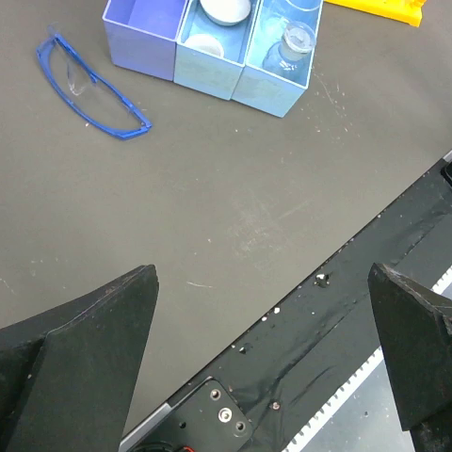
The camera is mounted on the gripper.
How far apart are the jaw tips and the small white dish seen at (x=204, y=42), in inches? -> 14.3
